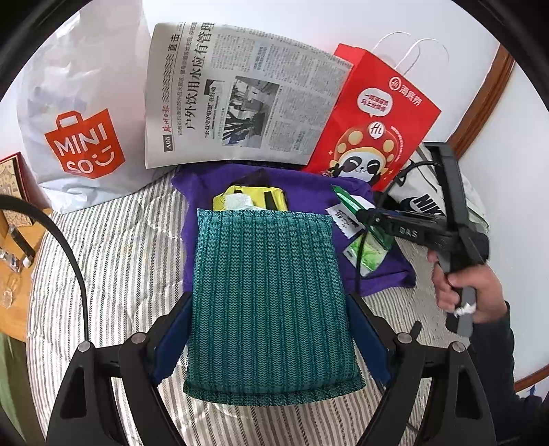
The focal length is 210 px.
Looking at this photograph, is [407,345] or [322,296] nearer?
[407,345]

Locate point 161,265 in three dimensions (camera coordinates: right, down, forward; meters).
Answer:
(-0.129, 0.033, 0.223)

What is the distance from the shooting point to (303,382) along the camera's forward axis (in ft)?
0.27

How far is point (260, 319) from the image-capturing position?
97mm

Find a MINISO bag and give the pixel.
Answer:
(79, 113)

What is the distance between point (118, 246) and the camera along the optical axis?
8.46 inches

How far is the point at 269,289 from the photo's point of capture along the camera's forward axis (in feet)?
0.34

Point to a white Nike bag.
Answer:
(422, 196)

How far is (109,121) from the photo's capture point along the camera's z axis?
0.449ft

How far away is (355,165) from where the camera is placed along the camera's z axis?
14.29 inches

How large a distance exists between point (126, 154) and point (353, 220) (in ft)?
1.21

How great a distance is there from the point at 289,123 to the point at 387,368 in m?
0.31

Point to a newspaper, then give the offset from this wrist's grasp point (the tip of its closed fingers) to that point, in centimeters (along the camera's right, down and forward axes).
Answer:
(237, 93), offset (-4.4, -22.3, 9.4)

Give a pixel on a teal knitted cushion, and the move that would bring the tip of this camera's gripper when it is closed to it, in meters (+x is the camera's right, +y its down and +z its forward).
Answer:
(271,302), offset (0.000, -0.003, -0.029)

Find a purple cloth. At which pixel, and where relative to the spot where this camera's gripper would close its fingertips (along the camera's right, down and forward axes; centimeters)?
(309, 192), offset (6.8, -11.5, 23.4)

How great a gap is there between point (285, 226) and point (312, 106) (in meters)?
0.24

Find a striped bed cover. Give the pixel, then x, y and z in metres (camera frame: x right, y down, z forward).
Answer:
[117,261], at (-0.186, 0.028, 0.205)

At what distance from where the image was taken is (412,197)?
1.309 feet

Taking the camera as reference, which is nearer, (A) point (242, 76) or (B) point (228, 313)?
(B) point (228, 313)

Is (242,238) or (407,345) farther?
(242,238)

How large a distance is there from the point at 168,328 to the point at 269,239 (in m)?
0.07

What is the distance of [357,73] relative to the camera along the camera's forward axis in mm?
218

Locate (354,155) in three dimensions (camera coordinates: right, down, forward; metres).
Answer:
(0.152, -0.151, 0.344)
